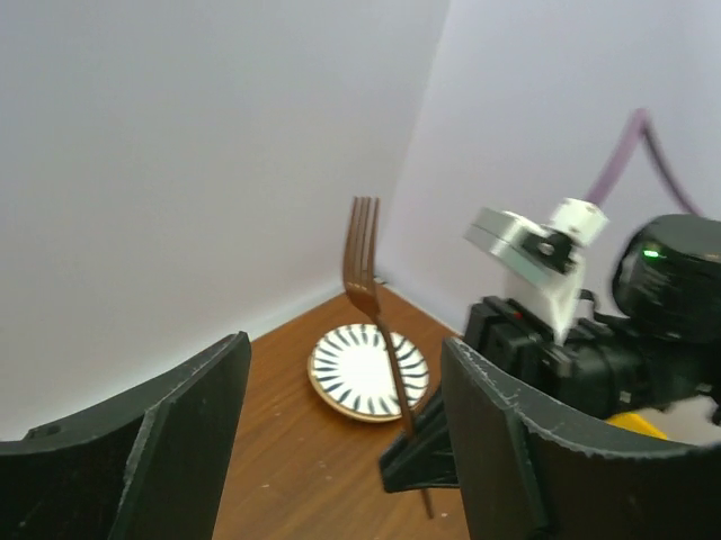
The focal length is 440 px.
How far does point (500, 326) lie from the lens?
247mm

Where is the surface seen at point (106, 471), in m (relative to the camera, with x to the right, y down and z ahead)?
(-0.040, 0.031, 0.067)

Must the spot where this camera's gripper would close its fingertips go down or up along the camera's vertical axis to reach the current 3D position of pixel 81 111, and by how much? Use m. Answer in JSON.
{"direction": "up", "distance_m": 0.176}

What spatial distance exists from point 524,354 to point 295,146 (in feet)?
1.740

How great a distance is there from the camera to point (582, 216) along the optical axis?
21.6cm

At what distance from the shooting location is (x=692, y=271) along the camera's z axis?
0.224 m

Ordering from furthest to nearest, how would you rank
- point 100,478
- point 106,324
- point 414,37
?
point 414,37, point 106,324, point 100,478

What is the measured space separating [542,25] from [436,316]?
0.621 m

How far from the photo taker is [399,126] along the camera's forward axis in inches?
34.21

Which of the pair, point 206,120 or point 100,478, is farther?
point 206,120

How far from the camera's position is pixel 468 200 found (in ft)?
2.966

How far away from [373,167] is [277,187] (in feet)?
0.843

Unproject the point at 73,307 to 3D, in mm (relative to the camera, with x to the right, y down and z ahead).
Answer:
(-339, 39, 501)

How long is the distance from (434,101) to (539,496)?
90.3 centimetres

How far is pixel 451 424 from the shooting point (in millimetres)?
134

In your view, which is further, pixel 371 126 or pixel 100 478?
pixel 371 126

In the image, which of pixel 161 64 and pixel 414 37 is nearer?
pixel 161 64

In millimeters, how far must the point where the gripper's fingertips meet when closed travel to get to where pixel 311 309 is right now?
753

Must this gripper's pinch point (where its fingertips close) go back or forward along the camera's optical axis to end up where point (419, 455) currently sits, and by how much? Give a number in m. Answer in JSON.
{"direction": "forward", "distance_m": 0.109}

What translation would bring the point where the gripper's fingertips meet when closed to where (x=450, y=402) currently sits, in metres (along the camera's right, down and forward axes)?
(0.033, 0.015, -0.014)

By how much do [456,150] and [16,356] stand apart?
0.775 meters

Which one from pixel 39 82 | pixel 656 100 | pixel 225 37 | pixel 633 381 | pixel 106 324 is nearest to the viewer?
pixel 633 381

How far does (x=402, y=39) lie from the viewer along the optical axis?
74.3 centimetres

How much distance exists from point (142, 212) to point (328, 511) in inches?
17.33

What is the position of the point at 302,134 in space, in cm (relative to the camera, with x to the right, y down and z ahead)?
(-9.9, -21.1, 66.2)

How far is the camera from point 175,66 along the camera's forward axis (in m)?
0.456

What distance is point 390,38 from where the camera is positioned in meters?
0.717
